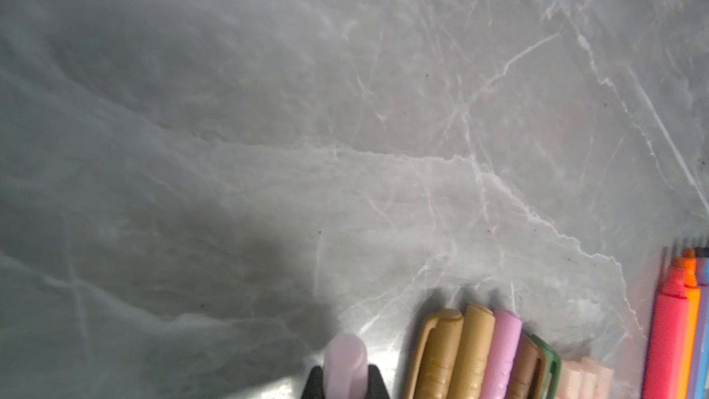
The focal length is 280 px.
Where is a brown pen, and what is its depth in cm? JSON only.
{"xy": [434, 354], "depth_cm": 11.7}
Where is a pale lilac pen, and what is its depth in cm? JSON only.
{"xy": [508, 321], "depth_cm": 13.2}
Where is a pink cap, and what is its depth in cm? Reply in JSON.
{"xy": [345, 371], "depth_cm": 7.8}
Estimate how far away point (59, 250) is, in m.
0.075
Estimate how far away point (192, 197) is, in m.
0.085
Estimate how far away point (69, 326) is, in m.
0.077
